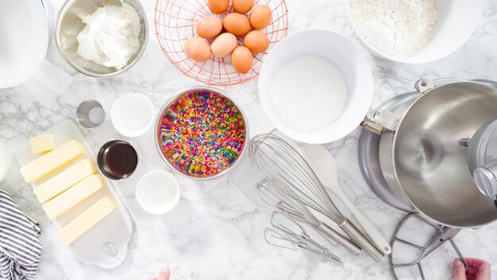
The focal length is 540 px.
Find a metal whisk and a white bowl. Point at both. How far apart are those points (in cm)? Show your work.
Metal whisk: at (302, 183), depth ≈ 98.3 cm
White bowl: at (337, 58), depth ≈ 92.1 cm
Gap across the image ≈ 22.2 cm
Depth gap = 98.3 - 92.1 = 6.2 cm
Total distance = sqrt(gap across the image^2 + depth gap^2) = sqrt(22.2^2 + 6.2^2) = 23.0 cm
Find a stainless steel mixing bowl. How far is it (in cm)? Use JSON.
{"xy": [168, 108], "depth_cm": 96.9}
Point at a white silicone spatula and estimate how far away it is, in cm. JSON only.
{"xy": [332, 183], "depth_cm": 99.2}
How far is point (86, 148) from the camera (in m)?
0.997
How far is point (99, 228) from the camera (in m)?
0.996
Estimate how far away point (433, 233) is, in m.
1.019
